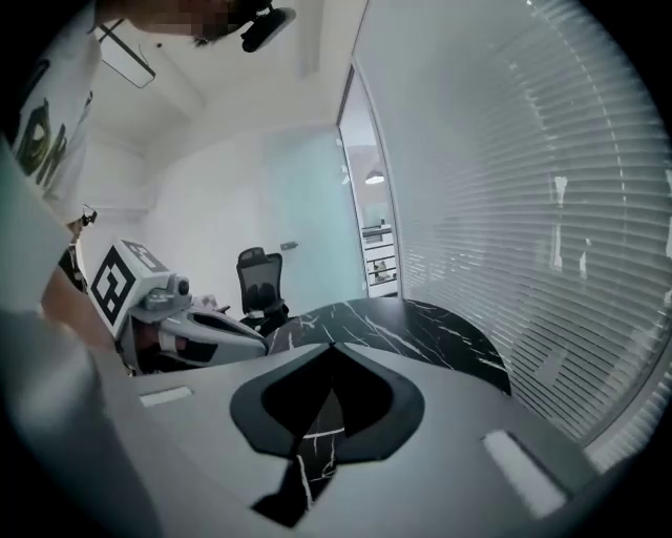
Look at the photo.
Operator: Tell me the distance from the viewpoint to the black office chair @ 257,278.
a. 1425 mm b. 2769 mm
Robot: a.
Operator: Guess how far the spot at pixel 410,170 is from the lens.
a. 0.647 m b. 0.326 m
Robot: a.
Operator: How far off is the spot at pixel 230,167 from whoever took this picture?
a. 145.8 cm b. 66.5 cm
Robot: a.
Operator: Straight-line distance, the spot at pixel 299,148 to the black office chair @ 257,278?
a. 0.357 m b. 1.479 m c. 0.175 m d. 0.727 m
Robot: b.
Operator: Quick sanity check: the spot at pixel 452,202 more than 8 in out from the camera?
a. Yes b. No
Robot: a.
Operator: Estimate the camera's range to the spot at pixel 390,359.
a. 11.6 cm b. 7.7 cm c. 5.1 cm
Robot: b.
